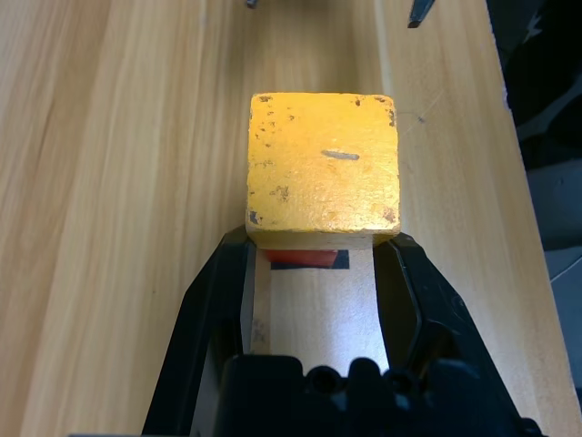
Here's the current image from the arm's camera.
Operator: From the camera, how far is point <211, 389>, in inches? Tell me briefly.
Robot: 2.7 inches from the camera.
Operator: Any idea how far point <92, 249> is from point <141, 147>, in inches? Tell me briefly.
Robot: Around 3.1 inches.
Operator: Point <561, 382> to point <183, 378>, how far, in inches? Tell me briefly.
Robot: ~8.9 inches
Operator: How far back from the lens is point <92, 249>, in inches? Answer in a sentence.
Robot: Its depth is about 9.1 inches.
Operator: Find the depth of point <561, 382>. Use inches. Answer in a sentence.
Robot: It's about 7.9 inches away.
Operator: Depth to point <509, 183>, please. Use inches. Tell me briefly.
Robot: About 9.5 inches from the camera.
